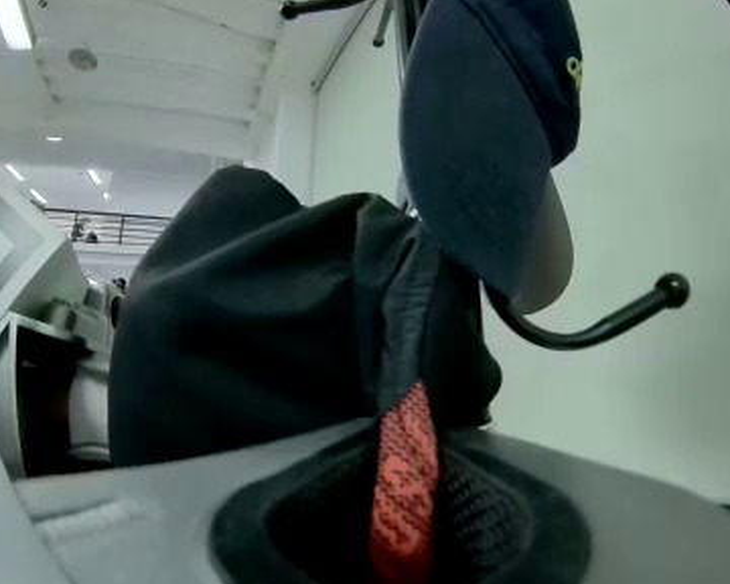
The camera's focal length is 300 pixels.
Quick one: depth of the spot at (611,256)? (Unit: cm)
37.1 cm

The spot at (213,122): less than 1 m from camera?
Nope

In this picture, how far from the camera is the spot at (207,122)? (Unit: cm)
244.2 cm

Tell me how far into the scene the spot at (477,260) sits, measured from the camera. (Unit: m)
0.121 m

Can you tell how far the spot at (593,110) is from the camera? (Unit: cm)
37.2 cm

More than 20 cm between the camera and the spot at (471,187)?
Nope

